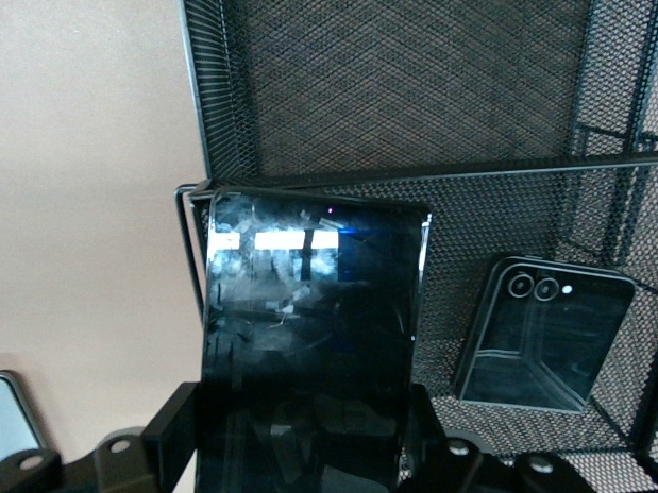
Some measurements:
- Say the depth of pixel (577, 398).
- Around 21.9 centimetres
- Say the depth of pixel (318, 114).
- Around 29.6 centimetres
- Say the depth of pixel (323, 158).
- Around 30.8 centimetres
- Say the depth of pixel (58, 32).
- Around 27.0 centimetres
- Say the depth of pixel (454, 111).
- Around 30.0 centimetres
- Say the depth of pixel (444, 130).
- Around 30.5 centimetres
